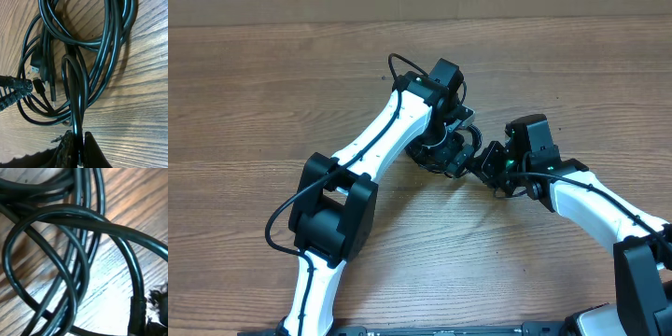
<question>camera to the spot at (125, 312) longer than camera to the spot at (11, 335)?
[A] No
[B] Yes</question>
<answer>B</answer>
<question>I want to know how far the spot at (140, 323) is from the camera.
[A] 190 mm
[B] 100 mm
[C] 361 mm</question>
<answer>B</answer>
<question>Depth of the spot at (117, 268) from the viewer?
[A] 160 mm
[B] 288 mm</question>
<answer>A</answer>
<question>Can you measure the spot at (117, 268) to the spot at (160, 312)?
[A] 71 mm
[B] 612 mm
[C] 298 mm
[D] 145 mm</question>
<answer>A</answer>
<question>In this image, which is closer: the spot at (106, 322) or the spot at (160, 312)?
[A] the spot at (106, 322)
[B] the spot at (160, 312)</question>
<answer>B</answer>
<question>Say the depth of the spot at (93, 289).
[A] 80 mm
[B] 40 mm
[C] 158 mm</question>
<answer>C</answer>
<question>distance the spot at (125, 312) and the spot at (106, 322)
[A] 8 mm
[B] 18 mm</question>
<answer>B</answer>
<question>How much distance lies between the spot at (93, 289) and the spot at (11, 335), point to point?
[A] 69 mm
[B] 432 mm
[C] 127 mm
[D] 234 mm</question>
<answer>A</answer>
